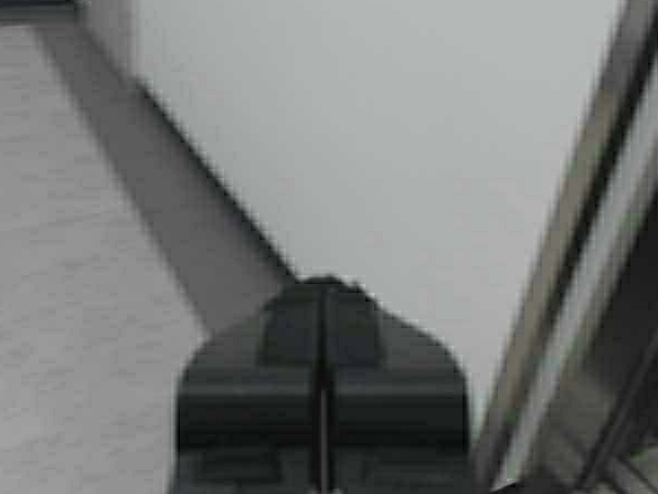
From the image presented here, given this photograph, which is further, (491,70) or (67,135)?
(67,135)

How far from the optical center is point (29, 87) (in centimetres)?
227.1

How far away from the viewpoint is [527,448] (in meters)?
1.174

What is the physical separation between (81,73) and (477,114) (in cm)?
176.4

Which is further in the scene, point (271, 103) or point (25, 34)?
point (25, 34)

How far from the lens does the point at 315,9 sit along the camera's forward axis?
4.279 ft

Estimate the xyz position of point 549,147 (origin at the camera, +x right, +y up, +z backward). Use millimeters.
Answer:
(268, 121, -897)

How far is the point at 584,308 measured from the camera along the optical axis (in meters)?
0.986

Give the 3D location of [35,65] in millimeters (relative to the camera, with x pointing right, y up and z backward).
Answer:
(-951, 588, -2400)

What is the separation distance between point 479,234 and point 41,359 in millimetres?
851

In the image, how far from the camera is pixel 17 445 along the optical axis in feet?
3.953

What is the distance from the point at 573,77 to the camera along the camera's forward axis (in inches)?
33.34

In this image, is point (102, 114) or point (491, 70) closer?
point (491, 70)

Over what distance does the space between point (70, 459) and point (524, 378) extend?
74.0cm

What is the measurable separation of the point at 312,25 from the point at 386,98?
252 mm

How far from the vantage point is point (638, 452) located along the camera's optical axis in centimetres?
134.5

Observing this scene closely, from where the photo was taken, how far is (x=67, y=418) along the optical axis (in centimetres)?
126.3
